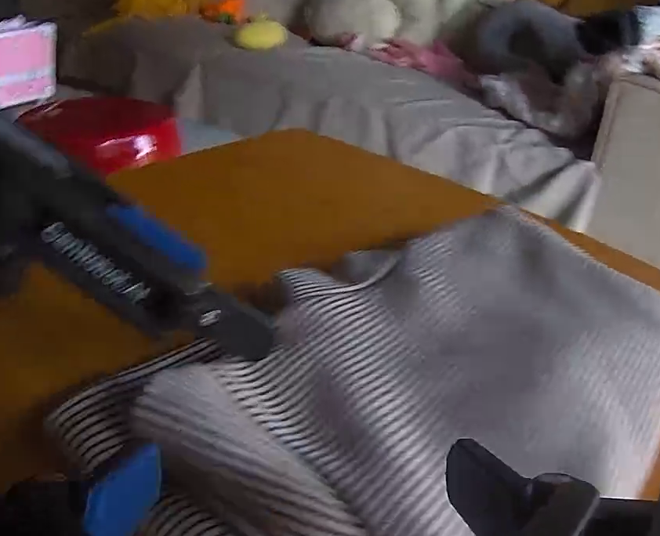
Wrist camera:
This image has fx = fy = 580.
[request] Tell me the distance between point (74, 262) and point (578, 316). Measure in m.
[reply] 0.24 m
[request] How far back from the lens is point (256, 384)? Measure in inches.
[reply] 9 in
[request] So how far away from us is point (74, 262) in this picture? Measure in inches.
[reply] 6 in
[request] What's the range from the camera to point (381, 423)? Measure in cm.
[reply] 21 cm
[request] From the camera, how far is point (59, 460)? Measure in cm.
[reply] 21 cm
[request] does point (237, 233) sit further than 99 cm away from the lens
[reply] nope
